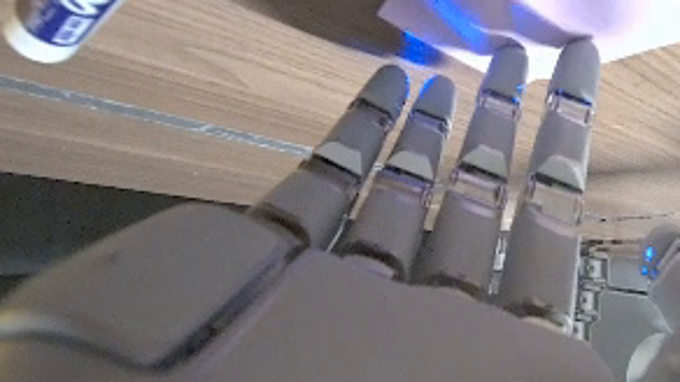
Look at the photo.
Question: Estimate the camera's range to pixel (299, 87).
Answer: 0.240 metres

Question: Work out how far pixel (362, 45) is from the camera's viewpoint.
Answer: 0.189 metres

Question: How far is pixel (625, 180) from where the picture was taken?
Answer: 0.347 metres

